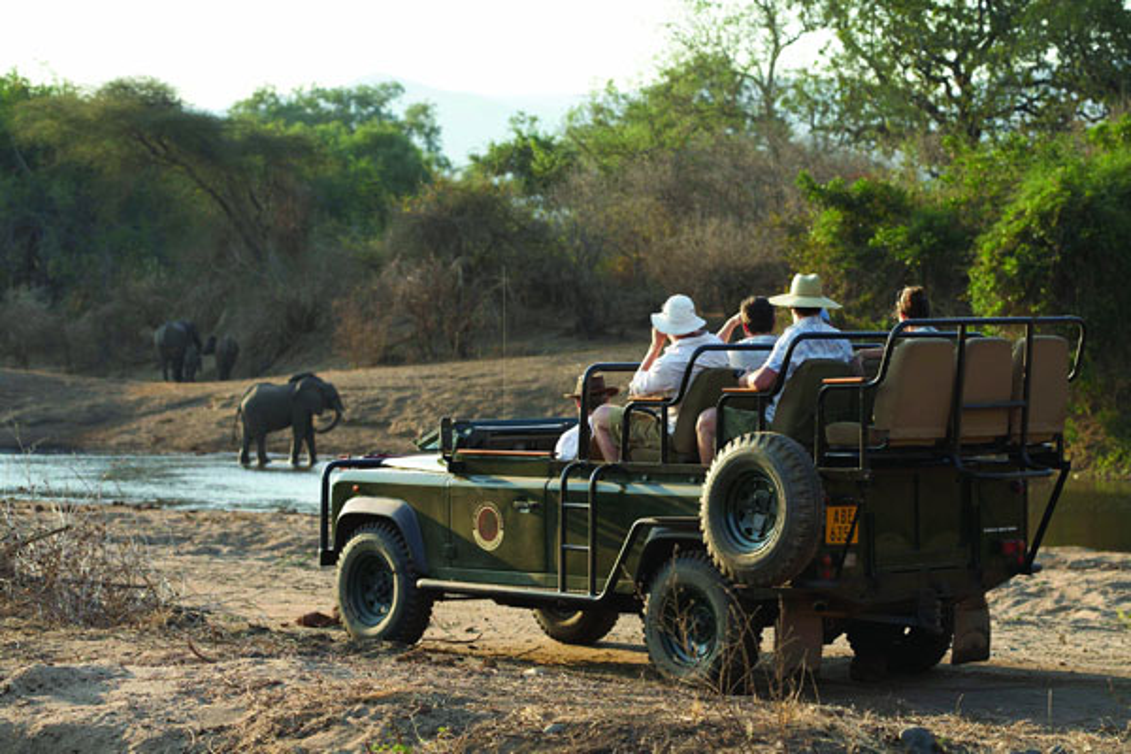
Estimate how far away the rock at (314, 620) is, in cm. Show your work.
Endpoints: (295, 619), (339, 620)
Actual size ~ 29.8 cm
Size in pixels = sqrt((339 - 295)**2 + (620 - 619)**2) = 44 px
Focal length ~ 3160 px
Depth = focal length * actual size / size in pixels = 3160 * 29.8 / 44 = 2140.2 cm
